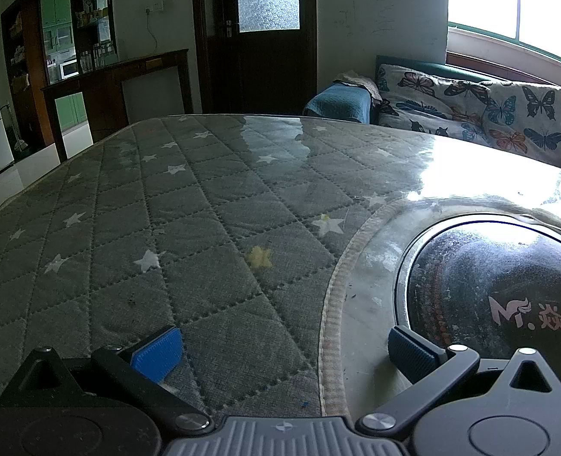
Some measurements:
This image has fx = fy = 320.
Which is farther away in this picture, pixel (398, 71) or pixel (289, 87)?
Pixel (289, 87)
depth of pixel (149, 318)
16.9 cm
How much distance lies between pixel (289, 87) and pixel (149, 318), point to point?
216.1 cm
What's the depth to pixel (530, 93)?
119.4 cm
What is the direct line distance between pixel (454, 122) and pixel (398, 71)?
39.6 cm
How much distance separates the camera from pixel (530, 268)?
19.3 cm
